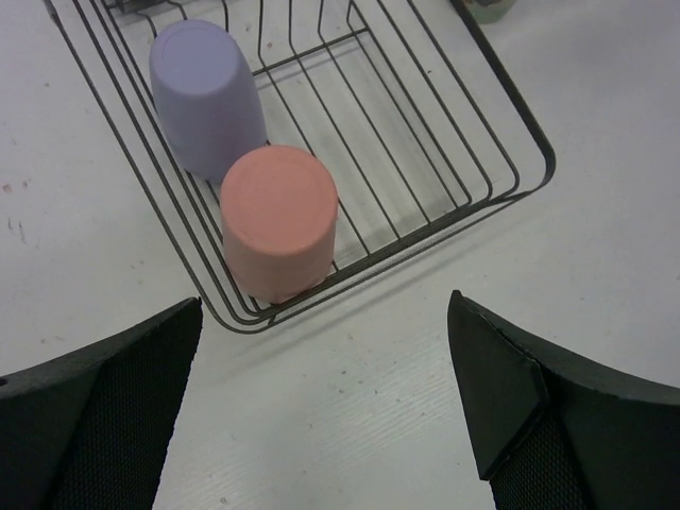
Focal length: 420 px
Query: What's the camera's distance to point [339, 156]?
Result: About 38.2 centimeters from the camera.
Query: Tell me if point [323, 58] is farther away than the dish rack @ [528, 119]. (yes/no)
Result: yes
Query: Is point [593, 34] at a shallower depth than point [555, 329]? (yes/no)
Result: no
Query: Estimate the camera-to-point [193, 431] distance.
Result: 32.6 centimeters, roughly.
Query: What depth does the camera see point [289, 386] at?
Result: 34.1 centimeters, roughly.
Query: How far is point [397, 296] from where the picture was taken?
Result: Around 36.6 centimeters.
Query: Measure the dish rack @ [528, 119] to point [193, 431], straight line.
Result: I'd say 34.4 centimeters.
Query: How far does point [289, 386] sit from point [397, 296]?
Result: About 11.9 centimeters.
